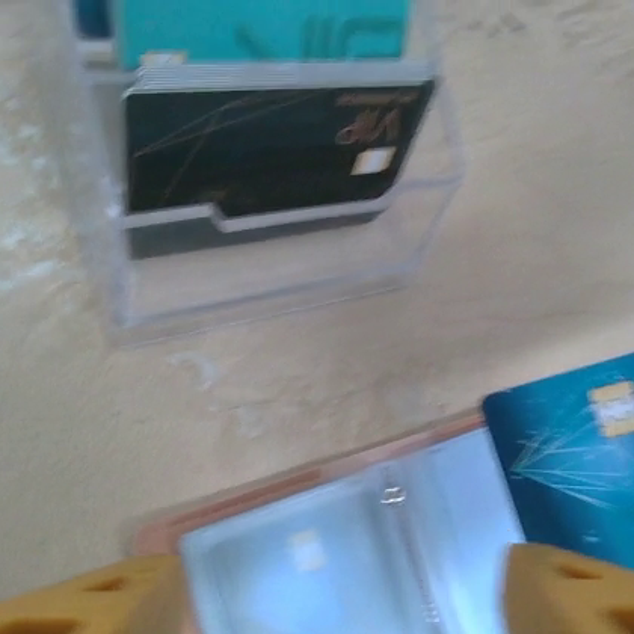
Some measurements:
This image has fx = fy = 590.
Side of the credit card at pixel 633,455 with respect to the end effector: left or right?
Right.
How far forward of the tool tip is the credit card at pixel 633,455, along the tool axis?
About 1.3 in.
